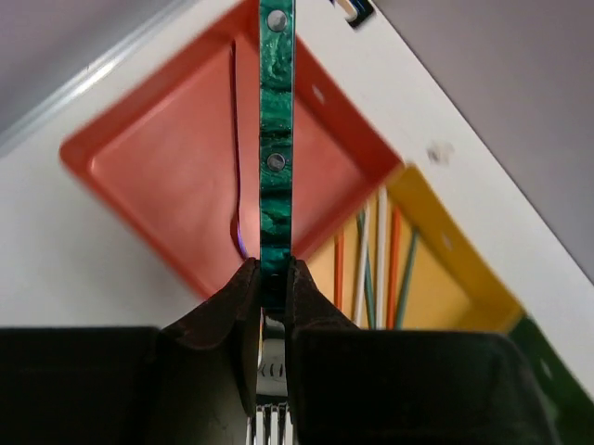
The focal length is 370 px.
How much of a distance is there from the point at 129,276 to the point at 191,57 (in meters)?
0.19

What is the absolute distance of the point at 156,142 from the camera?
0.32 metres

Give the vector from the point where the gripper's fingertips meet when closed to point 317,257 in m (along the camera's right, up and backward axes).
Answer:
(0.032, -0.014, -0.205)

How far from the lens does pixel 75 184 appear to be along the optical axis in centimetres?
30.3

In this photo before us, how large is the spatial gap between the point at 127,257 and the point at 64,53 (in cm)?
17.8

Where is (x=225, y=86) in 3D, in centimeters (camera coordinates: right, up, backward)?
(-5.9, 12.8, -33.3)

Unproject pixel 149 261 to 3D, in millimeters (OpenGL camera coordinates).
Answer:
(-122, -31, -317)

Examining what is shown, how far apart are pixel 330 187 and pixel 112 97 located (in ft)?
0.69

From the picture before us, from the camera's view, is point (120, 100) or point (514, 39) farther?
point (514, 39)

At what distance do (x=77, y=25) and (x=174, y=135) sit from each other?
0.366 ft

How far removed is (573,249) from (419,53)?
0.29 meters

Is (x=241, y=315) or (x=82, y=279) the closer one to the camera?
(x=241, y=315)

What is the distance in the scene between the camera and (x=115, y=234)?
31.1 centimetres

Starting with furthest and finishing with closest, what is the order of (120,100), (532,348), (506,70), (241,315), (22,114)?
(532,348) > (506,70) > (22,114) > (120,100) > (241,315)

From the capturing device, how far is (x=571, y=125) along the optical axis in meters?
0.32

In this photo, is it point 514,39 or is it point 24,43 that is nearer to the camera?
point 24,43

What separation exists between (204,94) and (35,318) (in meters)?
0.24

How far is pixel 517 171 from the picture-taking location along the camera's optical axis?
403mm

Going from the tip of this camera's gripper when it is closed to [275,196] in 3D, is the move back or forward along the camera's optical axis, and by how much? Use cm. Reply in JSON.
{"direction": "back", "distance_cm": 2.9}

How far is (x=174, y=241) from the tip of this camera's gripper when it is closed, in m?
0.20

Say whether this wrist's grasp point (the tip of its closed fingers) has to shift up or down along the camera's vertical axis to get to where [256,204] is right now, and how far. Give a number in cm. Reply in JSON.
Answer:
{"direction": "up", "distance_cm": 3.7}

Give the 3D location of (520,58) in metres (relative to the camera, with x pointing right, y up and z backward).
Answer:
(0.198, 0.144, -0.309)

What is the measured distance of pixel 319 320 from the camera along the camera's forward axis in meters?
0.08

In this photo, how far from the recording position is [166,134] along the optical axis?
32.0cm

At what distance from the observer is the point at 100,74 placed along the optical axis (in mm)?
310

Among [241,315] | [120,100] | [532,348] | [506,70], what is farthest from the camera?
[532,348]

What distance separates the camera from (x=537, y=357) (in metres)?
0.38
